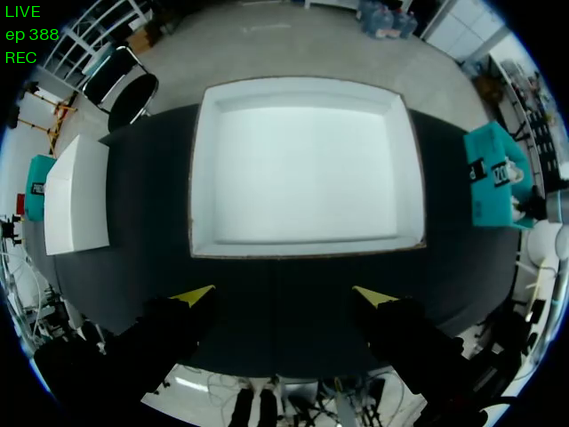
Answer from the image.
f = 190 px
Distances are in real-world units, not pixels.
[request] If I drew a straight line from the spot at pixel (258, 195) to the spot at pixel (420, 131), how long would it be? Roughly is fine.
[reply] Approx. 433 millimeters
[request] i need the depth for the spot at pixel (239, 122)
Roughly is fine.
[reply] Approx. 350 millimeters
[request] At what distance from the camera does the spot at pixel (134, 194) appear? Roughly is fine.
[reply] Approx. 351 millimeters
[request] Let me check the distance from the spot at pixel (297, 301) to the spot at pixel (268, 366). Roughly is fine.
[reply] Approx. 202 millimeters
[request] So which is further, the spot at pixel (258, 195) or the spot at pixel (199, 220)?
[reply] The spot at pixel (258, 195)
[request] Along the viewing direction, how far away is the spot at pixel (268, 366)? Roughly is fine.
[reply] Approx. 350 millimeters
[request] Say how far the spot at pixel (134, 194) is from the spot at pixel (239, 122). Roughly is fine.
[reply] Approx. 312 millimeters
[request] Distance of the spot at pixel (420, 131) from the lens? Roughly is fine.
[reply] Approx. 350 millimeters
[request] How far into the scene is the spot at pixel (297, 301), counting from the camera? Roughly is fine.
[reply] Approx. 350 millimeters
